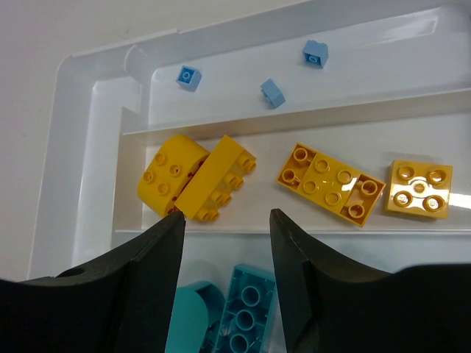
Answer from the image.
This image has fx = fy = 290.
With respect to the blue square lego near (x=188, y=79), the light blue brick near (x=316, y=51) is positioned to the right in the frame.
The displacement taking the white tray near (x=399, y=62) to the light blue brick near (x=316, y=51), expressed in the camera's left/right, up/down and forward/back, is 58 mm left, 10 mm up and 7 mm forward.
